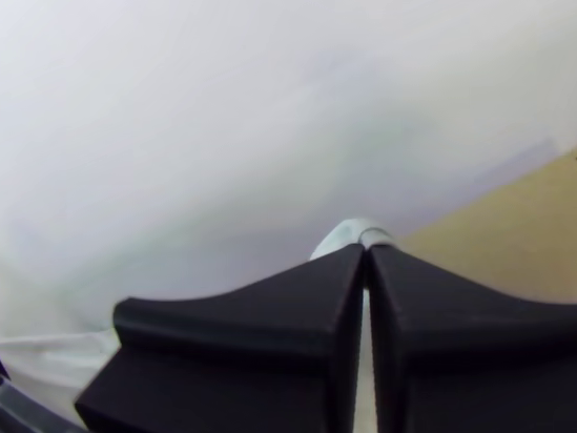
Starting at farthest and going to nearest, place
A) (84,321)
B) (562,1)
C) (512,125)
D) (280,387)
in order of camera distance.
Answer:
(84,321) → (512,125) → (562,1) → (280,387)

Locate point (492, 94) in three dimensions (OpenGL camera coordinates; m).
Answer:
(0.277, 0.165, -0.418)

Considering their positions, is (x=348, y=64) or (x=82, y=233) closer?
(x=348, y=64)

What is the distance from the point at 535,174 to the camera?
16.01 inches

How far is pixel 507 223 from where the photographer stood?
396mm

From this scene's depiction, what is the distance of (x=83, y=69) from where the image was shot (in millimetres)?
368

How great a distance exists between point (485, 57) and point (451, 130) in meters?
0.116

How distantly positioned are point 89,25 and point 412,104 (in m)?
0.417

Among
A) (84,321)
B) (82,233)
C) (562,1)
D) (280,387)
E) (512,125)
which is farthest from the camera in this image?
(84,321)

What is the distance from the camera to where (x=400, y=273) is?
0.071 meters

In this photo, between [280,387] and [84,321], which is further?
[84,321]

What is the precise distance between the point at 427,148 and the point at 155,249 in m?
0.463

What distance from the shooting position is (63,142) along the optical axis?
1.429 ft

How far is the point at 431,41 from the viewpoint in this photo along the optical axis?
36.5cm

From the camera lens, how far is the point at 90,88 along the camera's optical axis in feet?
1.268

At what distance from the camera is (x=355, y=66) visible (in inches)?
15.28

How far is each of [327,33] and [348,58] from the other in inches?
1.60

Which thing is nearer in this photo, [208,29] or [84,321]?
[208,29]

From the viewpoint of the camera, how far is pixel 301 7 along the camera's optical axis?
33.7 centimetres

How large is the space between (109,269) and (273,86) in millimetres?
469

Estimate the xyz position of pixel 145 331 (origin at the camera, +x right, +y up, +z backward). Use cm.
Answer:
(-2.0, -1.6, -4.4)

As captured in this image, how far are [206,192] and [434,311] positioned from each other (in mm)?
481

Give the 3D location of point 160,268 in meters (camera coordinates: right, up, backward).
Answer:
(-0.232, -0.098, -0.619)
